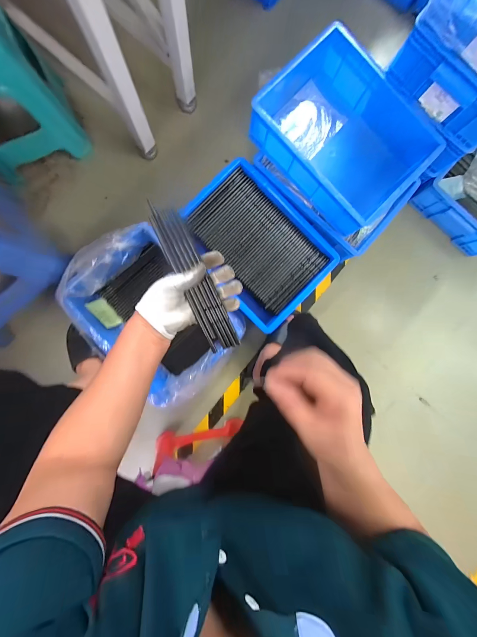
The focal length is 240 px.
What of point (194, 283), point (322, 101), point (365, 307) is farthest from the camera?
point (365, 307)

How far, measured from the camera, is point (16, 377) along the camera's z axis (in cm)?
44.8

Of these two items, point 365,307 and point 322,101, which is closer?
point 322,101

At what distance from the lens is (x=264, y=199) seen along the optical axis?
727 mm

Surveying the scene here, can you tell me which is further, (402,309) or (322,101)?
(402,309)

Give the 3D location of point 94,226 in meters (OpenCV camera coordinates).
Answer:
(-0.447, -0.286, 0.762)

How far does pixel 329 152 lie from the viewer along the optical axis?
712mm

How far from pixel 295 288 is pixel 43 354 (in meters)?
0.791

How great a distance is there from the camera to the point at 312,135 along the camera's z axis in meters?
0.704

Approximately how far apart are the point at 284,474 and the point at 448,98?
908 mm

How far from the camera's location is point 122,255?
66.8cm

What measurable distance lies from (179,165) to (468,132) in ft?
2.708

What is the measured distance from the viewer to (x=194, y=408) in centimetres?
77.6

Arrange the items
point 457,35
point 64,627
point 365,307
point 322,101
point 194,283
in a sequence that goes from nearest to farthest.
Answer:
point 64,627
point 194,283
point 457,35
point 322,101
point 365,307

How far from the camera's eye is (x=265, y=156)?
2.303ft

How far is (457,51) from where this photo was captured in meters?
0.523

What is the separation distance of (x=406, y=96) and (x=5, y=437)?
3.793 ft

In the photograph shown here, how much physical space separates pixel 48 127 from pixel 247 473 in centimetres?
93.1

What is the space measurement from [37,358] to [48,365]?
38 mm

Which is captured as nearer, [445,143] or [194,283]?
[194,283]

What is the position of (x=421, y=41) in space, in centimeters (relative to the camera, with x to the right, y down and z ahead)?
(40.9, -61.8, 54.7)

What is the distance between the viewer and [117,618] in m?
0.154

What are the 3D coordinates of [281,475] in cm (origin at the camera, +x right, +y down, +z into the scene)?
(6.3, 22.7, 35.5)
